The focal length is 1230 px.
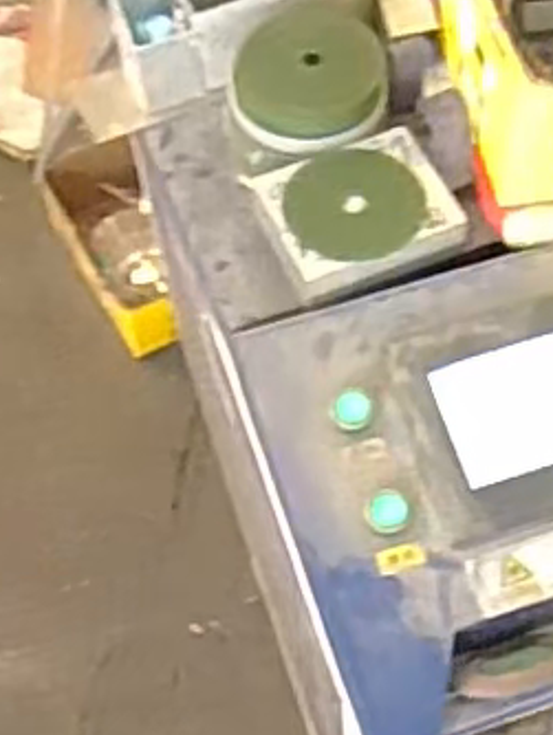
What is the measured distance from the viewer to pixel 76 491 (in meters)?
1.541

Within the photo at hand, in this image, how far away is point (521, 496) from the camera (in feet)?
2.603

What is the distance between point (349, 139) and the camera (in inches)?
35.41

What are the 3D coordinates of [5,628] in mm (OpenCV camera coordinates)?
(-315, 305, 1461)

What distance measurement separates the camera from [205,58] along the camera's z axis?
93.7 centimetres

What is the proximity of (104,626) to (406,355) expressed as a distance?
29.81 inches

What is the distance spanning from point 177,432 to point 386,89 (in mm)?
752

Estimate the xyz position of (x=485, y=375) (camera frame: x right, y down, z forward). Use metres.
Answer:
(0.140, 0.005, 0.816)

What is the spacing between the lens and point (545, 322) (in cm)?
82.9

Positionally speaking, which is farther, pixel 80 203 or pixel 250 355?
pixel 80 203

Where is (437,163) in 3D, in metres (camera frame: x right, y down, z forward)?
(0.116, -0.147, 0.885)

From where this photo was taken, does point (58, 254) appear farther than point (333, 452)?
Yes

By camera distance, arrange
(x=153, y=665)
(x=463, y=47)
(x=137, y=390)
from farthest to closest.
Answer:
(x=137, y=390) > (x=153, y=665) > (x=463, y=47)

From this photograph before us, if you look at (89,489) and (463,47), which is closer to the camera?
(463,47)

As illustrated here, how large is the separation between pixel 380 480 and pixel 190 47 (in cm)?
36.1

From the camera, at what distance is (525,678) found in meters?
0.755

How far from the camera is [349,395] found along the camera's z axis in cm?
80.9

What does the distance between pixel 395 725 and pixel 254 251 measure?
0.358 meters

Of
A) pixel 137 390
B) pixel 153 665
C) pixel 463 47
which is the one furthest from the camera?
pixel 137 390

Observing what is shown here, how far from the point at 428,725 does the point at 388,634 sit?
6.0 cm

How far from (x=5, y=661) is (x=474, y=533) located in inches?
32.22

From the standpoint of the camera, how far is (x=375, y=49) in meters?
0.885

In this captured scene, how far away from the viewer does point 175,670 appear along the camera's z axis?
55.51 inches
